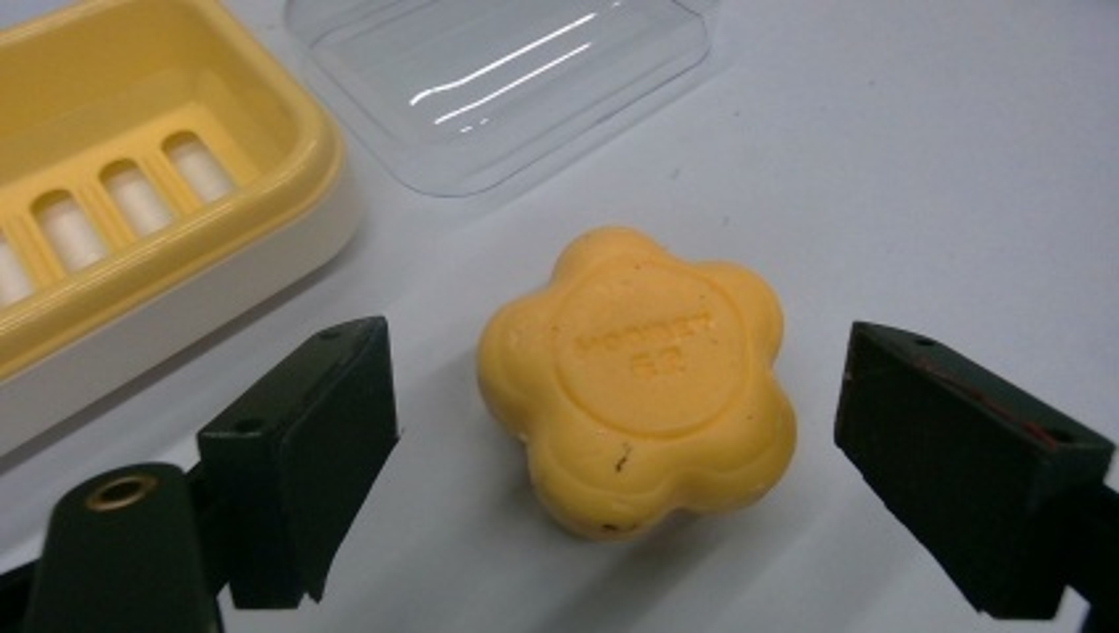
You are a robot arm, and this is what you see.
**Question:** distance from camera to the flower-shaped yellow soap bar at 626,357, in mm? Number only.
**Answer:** 107

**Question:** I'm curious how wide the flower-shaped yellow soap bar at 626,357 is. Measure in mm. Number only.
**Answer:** 59

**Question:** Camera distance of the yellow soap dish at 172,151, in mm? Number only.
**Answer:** 164

